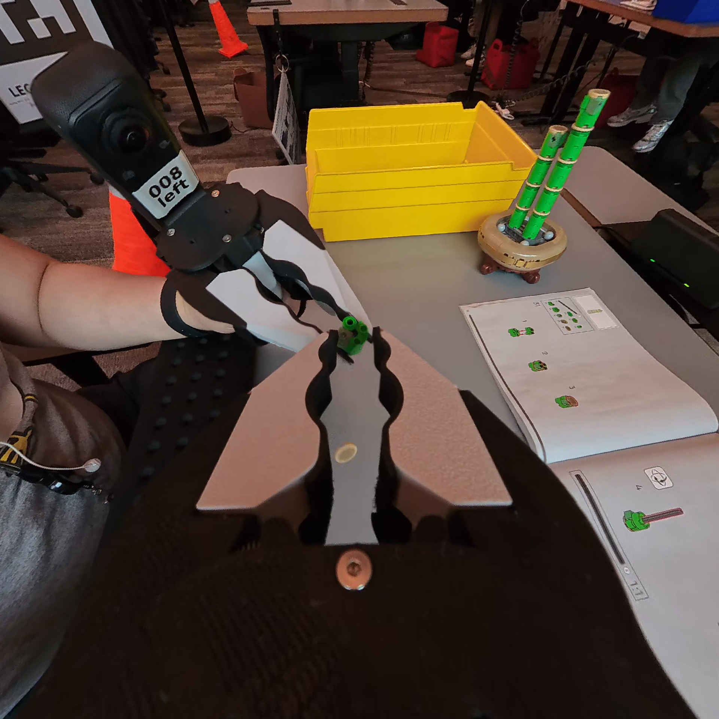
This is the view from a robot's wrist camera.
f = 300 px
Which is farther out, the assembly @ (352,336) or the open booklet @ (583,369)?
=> the open booklet
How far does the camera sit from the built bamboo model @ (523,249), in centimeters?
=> 35.0 centimeters
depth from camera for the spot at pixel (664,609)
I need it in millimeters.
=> 207 millimeters
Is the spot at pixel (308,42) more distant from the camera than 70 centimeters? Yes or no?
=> yes
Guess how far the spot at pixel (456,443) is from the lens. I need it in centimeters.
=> 7.8 centimeters
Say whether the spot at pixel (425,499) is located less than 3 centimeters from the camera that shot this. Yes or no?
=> no
